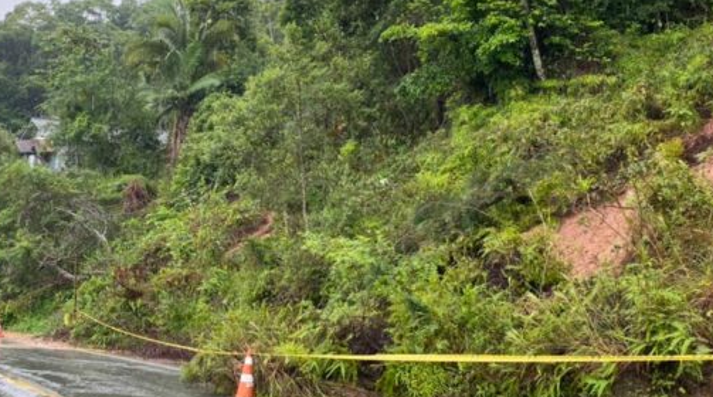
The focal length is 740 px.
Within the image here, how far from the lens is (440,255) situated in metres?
13.7

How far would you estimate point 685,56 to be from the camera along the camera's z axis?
1783 cm

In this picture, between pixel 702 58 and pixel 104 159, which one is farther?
pixel 104 159

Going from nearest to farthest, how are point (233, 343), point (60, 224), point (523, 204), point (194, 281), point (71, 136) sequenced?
point (233, 343) < point (523, 204) < point (194, 281) < point (60, 224) < point (71, 136)

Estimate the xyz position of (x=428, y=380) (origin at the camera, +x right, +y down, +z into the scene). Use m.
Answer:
(1.01, 2.60, 10.82)

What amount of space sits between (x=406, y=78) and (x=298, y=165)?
5.32 m

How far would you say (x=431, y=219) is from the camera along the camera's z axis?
49.5 feet

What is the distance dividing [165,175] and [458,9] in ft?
59.3

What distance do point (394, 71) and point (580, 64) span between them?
6.88 metres

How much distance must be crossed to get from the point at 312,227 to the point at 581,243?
703 centimetres

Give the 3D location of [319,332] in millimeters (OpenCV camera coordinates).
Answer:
(-616, 2184, 12159)

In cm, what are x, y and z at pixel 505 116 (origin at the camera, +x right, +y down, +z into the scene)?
(367, -204, 1891)

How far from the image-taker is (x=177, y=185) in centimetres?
2940

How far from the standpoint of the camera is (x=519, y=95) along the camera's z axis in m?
19.6

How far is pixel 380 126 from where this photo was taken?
23.3m

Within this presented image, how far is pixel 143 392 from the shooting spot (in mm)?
11487

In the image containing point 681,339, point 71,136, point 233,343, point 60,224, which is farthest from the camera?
point 71,136

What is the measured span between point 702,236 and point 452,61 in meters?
10.9

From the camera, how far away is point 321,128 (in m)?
19.1

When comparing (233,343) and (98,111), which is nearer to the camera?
(233,343)

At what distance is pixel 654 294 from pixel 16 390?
9176 millimetres

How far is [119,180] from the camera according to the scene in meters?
31.9

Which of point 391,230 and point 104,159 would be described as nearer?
point 391,230
